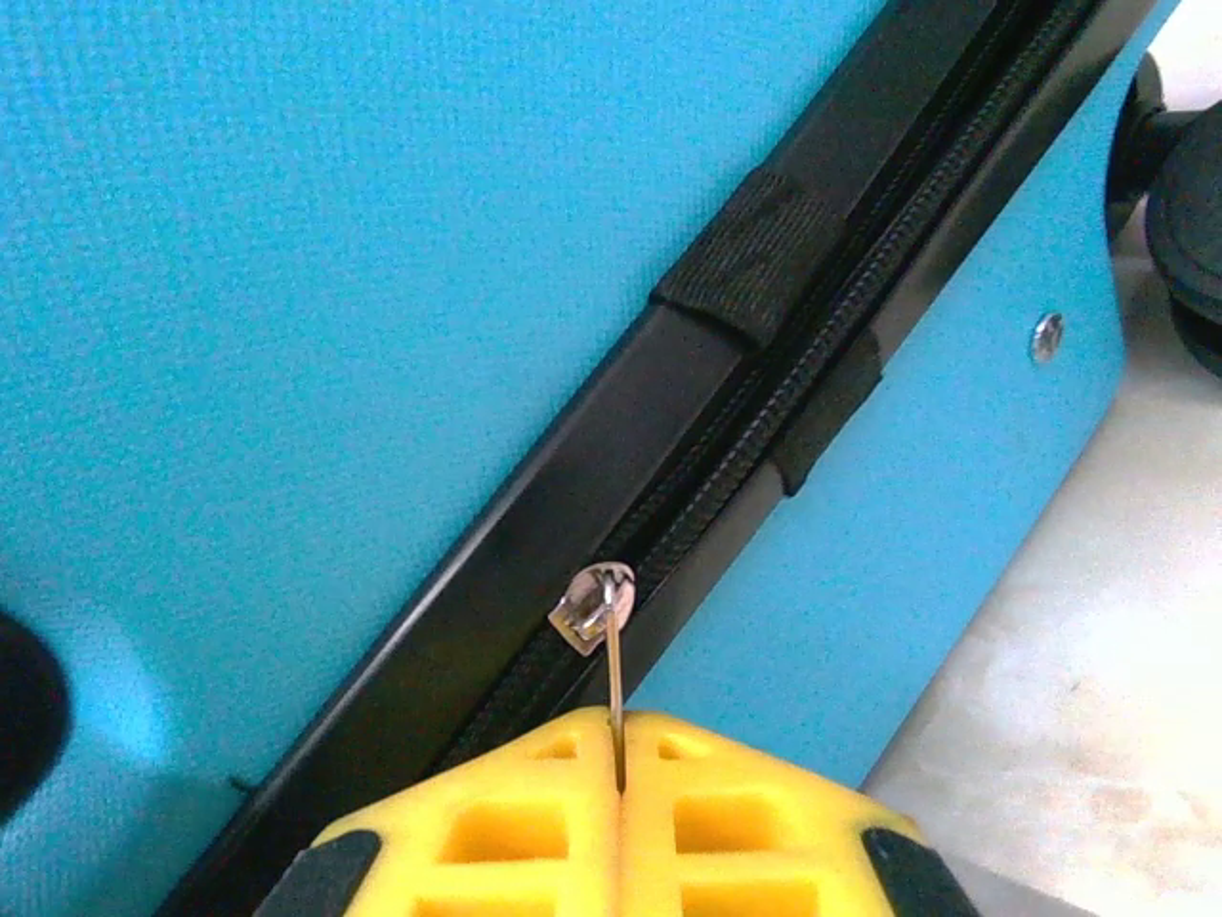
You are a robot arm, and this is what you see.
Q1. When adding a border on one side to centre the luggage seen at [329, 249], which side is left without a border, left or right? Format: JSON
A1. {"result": "right"}

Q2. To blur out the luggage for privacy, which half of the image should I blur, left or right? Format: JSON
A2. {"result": "left"}

